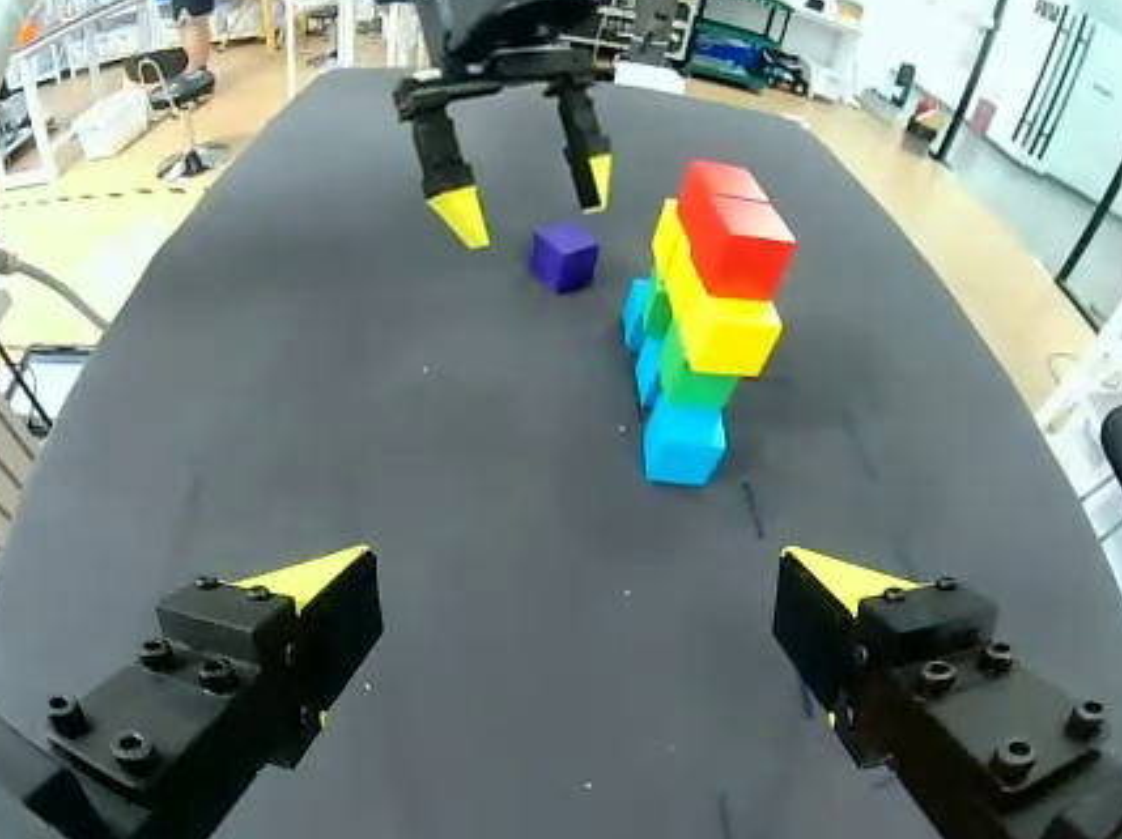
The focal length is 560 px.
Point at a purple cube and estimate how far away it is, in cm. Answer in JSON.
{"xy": [561, 254], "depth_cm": 32.3}
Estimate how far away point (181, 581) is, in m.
0.17
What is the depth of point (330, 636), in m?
0.08
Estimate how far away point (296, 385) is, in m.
0.25
